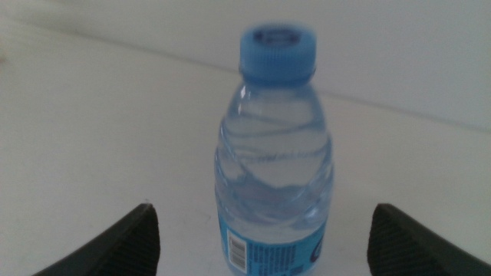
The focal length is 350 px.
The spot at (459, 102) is 2.4 cm above the tabletop.
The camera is 21.6 cm above the tabletop.
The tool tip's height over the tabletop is 11.6 cm.
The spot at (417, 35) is 8.3 cm above the tabletop.
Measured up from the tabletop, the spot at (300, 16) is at 8.2 cm.
